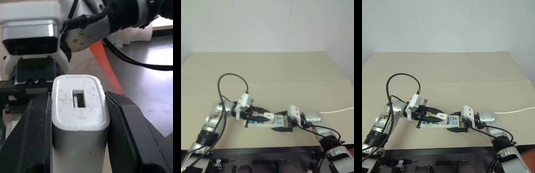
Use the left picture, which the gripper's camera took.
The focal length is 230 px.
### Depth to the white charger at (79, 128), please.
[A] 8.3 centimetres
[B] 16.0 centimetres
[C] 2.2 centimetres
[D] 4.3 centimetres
[A]

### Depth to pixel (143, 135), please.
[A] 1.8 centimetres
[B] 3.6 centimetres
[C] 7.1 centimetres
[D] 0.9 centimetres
[C]

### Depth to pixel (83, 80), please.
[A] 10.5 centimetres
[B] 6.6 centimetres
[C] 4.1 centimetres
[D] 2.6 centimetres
[A]

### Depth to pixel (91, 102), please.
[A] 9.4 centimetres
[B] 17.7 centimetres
[A]

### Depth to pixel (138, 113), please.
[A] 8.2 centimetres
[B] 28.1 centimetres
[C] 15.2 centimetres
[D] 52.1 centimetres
[A]

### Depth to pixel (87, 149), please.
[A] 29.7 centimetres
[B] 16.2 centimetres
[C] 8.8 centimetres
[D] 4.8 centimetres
[C]

